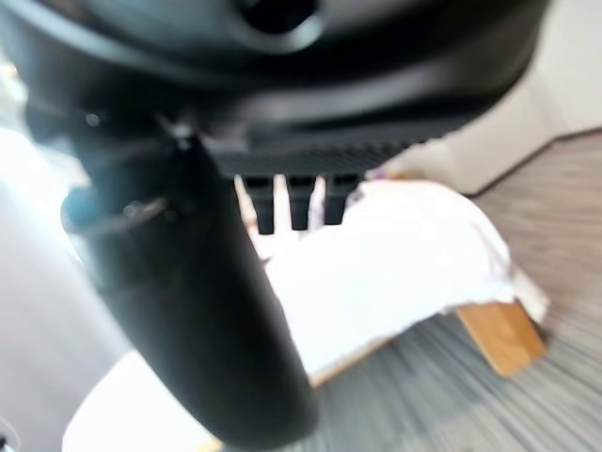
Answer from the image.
Q: What's the depth of the surface at (254,313) in this frame?
A: 9 centimetres
Q: What's the depth of the surface at (538,143) in this frame?
A: 189 centimetres
Q: What's the depth of the surface at (282,424) in this frame?
A: 10 centimetres
